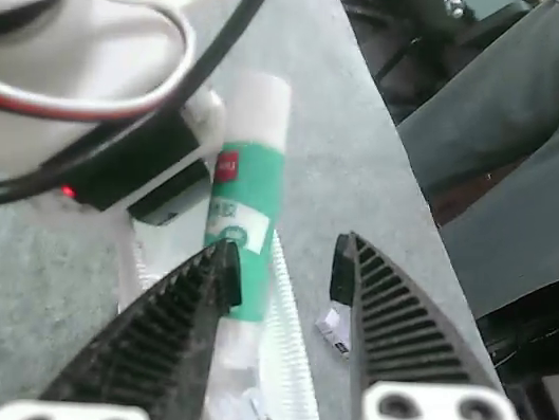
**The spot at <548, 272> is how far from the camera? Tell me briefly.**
The spot at <548, 272> is at a depth of 0.75 meters.

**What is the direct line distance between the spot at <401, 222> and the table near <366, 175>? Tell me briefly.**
Measured point to point, the spot at <401, 222> and the table near <366, 175> are 0.07 meters apart.

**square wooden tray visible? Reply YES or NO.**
NO

